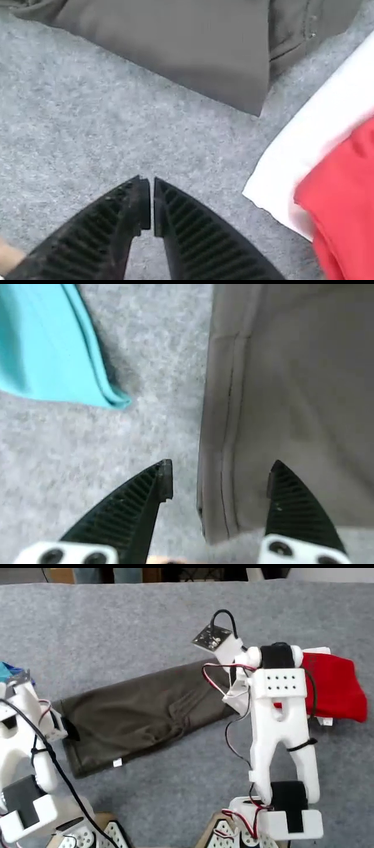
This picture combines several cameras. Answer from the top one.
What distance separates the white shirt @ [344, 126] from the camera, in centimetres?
~22.4 cm

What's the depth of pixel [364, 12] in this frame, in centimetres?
~21.9 cm

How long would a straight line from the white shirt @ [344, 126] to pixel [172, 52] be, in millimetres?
~108 mm

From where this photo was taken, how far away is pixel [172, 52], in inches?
~8.5 in

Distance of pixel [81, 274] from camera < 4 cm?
No

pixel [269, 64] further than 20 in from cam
No

